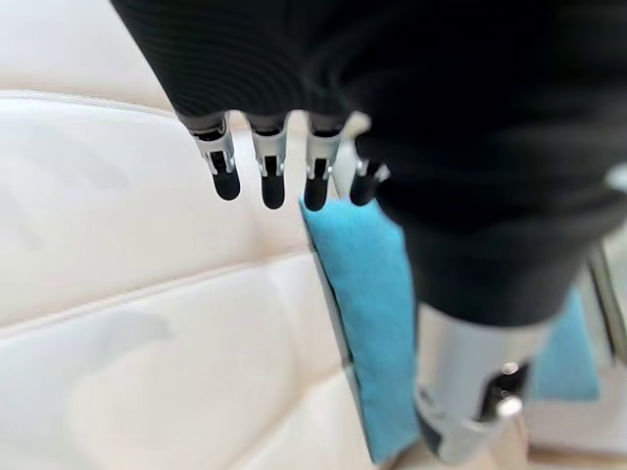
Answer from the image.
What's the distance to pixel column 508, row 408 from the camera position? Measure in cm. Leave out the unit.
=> 9.2
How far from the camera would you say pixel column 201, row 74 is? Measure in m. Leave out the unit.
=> 0.075
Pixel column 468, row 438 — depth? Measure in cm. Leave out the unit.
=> 10.4
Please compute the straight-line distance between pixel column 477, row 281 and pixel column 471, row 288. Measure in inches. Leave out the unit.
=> 0.1
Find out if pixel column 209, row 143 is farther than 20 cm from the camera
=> no
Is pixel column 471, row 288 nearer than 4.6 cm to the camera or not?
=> no
